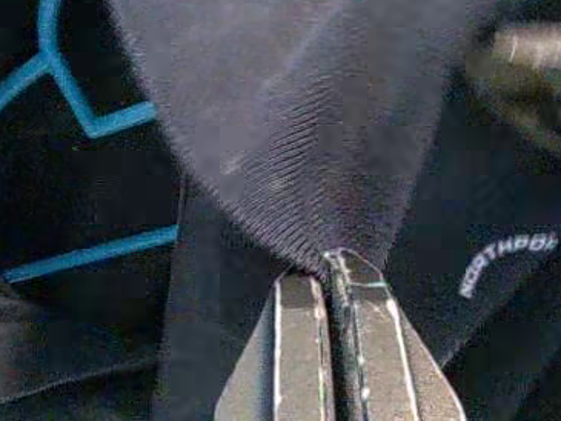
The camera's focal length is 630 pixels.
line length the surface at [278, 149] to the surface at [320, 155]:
0.007 m
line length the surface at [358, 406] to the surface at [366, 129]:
0.050 m
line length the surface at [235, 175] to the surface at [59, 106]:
0.137 m
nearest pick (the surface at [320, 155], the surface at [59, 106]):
the surface at [320, 155]
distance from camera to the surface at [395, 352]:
0.074 m
